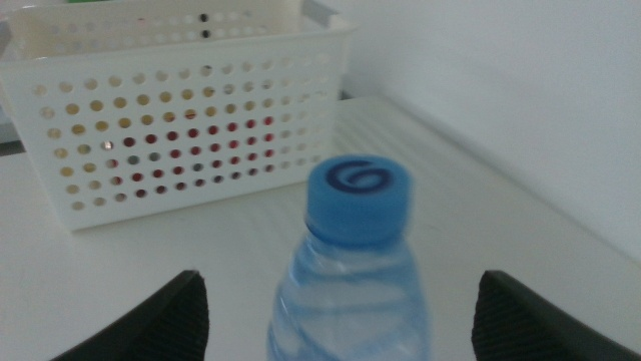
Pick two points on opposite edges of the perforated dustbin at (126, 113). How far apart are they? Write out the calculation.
True size ≈ 23.6 cm
Edge pixels: (12, 120), (336, 102)
Apparent size = √((336 − 12)² + (120 − 102)²) = 324 px
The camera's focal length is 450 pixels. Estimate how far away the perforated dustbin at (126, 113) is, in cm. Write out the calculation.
Distance = focal length × true size ÷ apparent size = 450 × 23.6 ÷ 324 = 32.8 cm
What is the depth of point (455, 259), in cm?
36.4
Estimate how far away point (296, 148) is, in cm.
40.7
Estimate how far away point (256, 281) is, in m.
0.339
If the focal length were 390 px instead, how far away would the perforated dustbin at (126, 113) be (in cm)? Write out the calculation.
Distance = focal length × true size ÷ apparent size = 390 × 23.6 ÷ 324 = 28.4 cm
